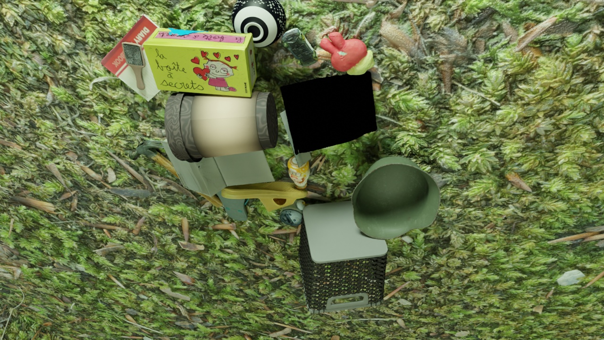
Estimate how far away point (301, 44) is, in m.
0.975
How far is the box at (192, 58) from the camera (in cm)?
94.1
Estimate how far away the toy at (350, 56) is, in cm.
98.0
